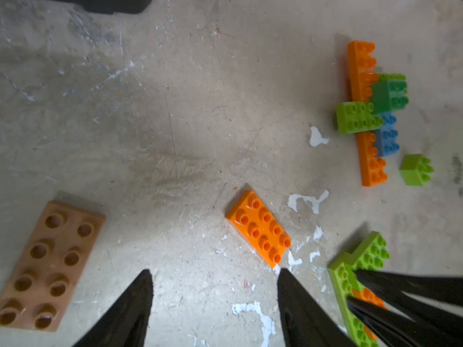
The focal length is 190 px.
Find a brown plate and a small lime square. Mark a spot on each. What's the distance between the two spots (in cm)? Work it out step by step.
Brown plate: at (47, 267), depth ≈ 10.9 cm
Small lime square: at (417, 170), depth ≈ 27.0 cm
Gap in the image plane ≈ 37.8 cm
Depth gap = 27.0 - 10.9 = 16.1 cm
Distance = √(gap in the image plane² + depth gap²) = √(37.8² + 16.1²) = 41.1 cm
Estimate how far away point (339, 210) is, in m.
0.228
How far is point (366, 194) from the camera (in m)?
0.250
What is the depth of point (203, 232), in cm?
15.8
